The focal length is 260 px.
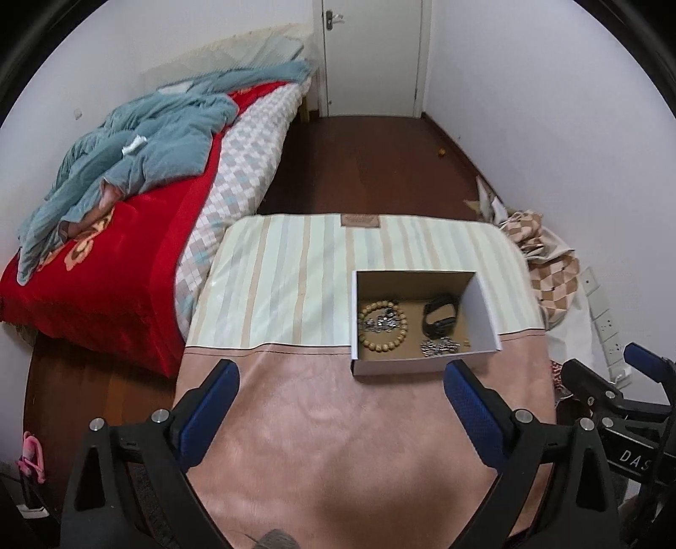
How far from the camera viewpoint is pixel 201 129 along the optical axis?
0.579 metres

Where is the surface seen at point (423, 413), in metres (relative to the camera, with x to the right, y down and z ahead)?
(0.107, 0.164, 0.294)

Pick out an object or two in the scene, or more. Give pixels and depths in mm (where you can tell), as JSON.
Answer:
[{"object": "white cardboard box", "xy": [399, 367], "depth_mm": 294}, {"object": "black watch", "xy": [442, 315]}, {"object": "white door", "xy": [372, 55]}, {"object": "bed", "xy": [126, 253], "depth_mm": 385}, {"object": "wooden bead bracelet", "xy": [382, 327]}]

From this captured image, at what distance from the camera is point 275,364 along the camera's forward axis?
0.333 metres

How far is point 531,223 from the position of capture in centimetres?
67.9

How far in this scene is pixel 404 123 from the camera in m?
1.898

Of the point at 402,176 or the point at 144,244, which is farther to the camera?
the point at 402,176

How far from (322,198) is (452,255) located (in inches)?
37.63

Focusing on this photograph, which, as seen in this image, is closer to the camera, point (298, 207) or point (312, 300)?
point (312, 300)

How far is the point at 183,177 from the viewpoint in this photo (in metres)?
0.531

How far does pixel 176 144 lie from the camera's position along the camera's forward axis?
1.723 ft

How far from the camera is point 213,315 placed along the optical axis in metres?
0.378

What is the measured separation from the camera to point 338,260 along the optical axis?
434 mm

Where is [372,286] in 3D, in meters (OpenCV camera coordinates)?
(0.045, 0.001, 0.362)

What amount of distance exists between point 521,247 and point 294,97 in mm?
1275

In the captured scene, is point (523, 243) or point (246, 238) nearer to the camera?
point (246, 238)

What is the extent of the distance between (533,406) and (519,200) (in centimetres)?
109.7

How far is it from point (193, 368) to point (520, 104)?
1492 mm
